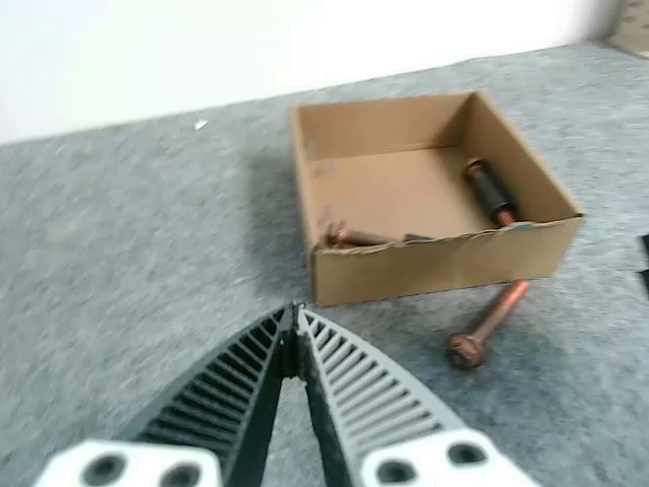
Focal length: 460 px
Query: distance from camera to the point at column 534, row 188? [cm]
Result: Approximately 29.3 centimeters.
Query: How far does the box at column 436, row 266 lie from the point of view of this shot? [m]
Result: Maybe 0.260 meters.
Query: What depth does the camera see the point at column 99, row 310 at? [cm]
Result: The camera is 27.5 centimeters from the point at column 99, row 310.
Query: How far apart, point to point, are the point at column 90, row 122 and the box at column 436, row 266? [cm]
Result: roughly 35.2 centimeters
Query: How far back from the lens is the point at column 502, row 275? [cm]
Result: I'd estimate 27.8 centimeters.
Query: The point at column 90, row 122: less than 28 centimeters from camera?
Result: nope
